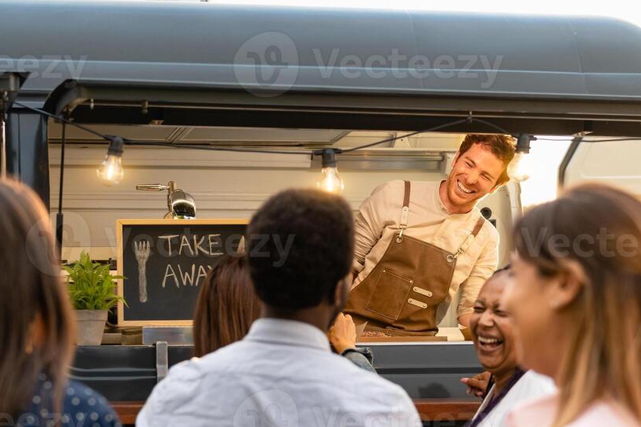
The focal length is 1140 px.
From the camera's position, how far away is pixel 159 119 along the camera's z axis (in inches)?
185

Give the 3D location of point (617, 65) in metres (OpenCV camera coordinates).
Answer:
(1.34, -0.67, 5.18)

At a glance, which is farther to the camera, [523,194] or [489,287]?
[523,194]

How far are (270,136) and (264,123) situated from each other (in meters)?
2.83

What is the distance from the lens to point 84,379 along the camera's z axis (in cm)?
454

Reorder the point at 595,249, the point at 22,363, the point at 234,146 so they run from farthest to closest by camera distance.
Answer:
the point at 234,146
the point at 22,363
the point at 595,249

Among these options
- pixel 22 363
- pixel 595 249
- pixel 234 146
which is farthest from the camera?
pixel 234 146

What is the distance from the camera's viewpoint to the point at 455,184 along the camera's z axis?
585cm

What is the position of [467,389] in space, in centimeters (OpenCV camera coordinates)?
(61, 73, 472)

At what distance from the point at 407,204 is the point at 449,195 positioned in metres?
0.24

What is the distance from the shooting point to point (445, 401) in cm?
459

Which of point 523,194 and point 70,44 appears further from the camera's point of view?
point 523,194

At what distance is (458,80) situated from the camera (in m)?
4.97

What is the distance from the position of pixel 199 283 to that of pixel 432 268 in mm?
1262

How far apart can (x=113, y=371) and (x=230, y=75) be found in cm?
131

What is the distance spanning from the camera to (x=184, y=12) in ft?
16.2

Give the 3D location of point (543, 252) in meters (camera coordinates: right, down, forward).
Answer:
(0.30, 0.05, 1.51)

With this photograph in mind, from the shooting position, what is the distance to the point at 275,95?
14.5 ft

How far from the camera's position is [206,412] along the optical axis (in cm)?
202

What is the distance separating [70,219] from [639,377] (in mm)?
7011

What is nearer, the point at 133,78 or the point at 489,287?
the point at 489,287

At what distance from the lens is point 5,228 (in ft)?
5.88

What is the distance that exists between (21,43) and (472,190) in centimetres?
236
